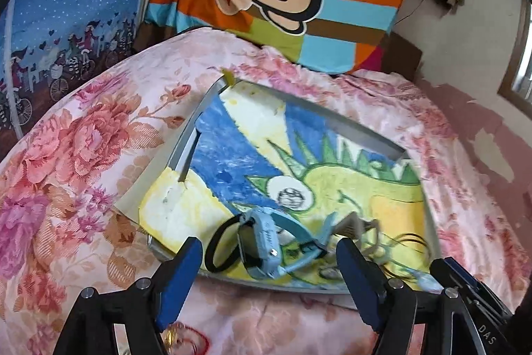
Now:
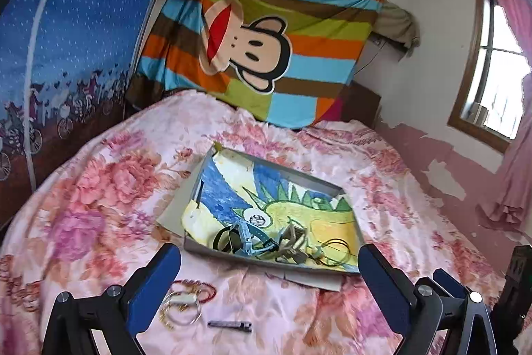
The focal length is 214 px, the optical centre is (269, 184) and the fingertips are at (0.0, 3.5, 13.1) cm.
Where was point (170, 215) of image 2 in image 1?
[134, 194]
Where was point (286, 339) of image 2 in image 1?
out of view
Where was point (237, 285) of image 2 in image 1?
[248, 330]
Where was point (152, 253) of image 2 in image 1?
[102, 269]
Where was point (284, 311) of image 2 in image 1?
out of view
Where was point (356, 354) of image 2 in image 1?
out of view
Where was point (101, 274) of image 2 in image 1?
[33, 306]
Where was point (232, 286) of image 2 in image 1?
[240, 332]
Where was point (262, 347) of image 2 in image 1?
out of view
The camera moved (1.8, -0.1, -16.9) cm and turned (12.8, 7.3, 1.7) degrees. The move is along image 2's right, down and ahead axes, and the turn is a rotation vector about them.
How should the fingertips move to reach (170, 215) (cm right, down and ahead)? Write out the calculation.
In image 1: (134, 194)
Lens distortion: noticeable, but triangulation still works here
Without the rotation = (134, 194) rotated by (-12.8, -7.3, -1.7) degrees = (87, 252)
Disparity in x = 87 − 170 = -83 px
Pixels from centre = 87 − 269 = -182 px
Depth = (focal length × move right − pixels from centre × move ahead) / disparity = (214 × 1.8 − (-182) × (-16.9)) / (-83) = (385.2 − 3075.8) / (-83) = -2690.6 / (-83) = 32.4 cm
Right of the camera ≈ -16.4 cm
Down from the camera ≈ 5.0 cm
From the fingertips = (right, down, depth) − fingertips = (-16.4, 5.0, 32.4) − (0.0, 3.5, 13.1) = (-16.4, 1.5, 19.3) cm
Would closing now pinch that exact spot? no
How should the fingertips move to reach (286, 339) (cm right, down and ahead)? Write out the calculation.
In image 1: out of view, so can't triangulate
Estimated depth ≈ 24.0 cm
Right of the camera ≈ 2.4 cm
Down from the camera ≈ 21.5 cm
From the fingertips = (right, down, depth) − fingertips = (2.4, 21.5, 24.0) − (0.0, 3.5, 13.1) = (2.4, 18.0, 10.9) cm
Would closing now pinch that exact spot? no
